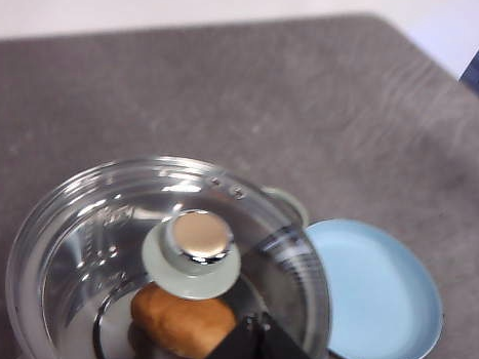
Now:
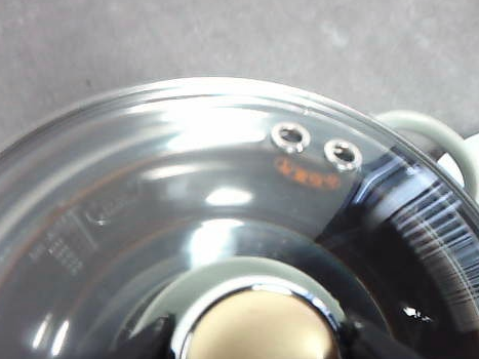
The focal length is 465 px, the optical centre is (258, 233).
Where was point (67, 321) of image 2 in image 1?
[103, 248]
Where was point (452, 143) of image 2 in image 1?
[294, 203]
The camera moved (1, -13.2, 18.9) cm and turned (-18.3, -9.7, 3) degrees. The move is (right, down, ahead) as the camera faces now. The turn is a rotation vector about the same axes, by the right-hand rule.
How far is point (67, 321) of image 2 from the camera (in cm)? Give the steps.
Same point in image 1: (103, 248)
Lens distortion: small
With the camera's turn undone = (103, 248) rotated by (18.3, 9.7, -3) degrees = (180, 104)
Parallax in y = 104 - 321 = -217 px
Pixels from centre = 104 - 233 = -129 px
Depth = (focal length * move down - pixels from centre * move ahead) / parallax = (465 * (-13.2) - (-129) * 18.9) / (-217) = (-6138 - (-2438.1)) / (-217) = -3699.9 / (-217) = 17.1 cm
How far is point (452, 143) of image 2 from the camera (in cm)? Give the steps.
Same point in image 1: (294, 203)
Lens distortion: small
With the camera's turn undone = (294, 203) rotated by (18.3, 9.7, -3) degrees = (376, 37)
Parallax in y = 37 - 143 = -106 px
Pixels from centre = 37 - 233 = -196 px
Depth = (focal length * move down - pixels from centre * move ahead) / parallax = (465 * (-13.2) - (-196) * 18.9) / (-106) = (-6138 - (-3704.4)) / (-106) = -2433.6 / (-106) = 23.0 cm
